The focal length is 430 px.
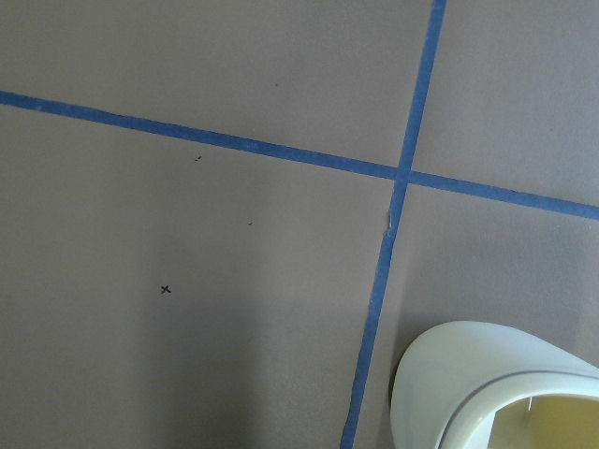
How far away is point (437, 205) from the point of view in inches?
13.48

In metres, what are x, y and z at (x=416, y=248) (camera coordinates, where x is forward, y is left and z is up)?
(0.345, -0.092, -0.020)

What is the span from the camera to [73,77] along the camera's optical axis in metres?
0.334

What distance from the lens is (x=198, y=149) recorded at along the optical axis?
33.8 centimetres

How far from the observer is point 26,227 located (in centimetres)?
34.2

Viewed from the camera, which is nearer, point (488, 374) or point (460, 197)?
point (488, 374)

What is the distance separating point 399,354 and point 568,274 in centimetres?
15.1

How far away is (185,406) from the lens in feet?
1.156

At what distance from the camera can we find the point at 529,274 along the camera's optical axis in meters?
0.346

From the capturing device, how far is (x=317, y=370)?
351 millimetres

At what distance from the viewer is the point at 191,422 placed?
353 millimetres

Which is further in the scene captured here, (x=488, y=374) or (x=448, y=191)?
(x=448, y=191)

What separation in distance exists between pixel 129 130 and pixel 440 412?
29.2 cm

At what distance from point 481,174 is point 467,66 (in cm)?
8.4

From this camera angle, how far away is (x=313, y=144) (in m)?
0.338

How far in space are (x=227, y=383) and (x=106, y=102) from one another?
0.242 m

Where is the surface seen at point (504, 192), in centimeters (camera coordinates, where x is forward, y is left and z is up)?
(34.2, -16.1, 2.4)

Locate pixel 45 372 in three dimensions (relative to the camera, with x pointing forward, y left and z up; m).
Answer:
(0.350, 0.207, -0.122)

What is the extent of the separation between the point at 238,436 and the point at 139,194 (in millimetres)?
212

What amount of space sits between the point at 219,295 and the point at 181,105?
152 millimetres
